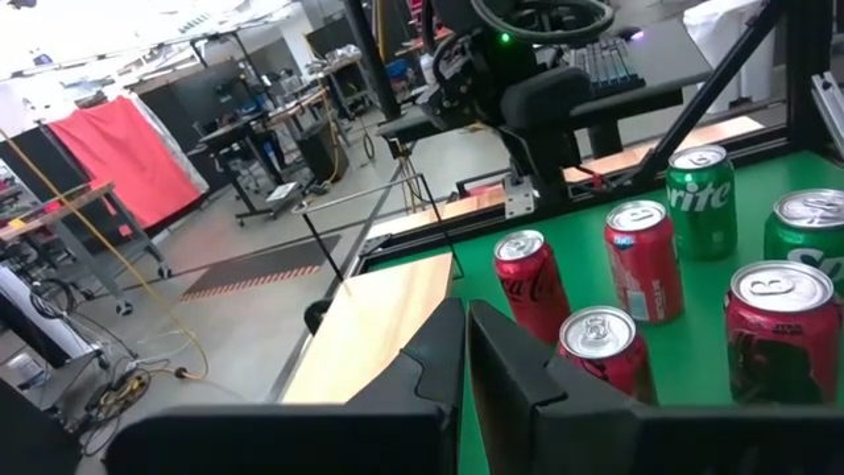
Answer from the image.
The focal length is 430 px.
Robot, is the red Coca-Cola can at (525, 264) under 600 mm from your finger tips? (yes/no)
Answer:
yes
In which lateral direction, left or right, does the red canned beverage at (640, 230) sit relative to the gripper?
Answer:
Going by the photo, right.
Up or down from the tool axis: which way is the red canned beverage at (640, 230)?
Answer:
It's down.
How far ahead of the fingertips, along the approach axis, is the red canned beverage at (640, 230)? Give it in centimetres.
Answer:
Something like 28.9 cm.
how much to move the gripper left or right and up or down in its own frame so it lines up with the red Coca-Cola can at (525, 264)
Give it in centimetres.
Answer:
You'd move 9.1 cm to the right and 11.6 cm down.
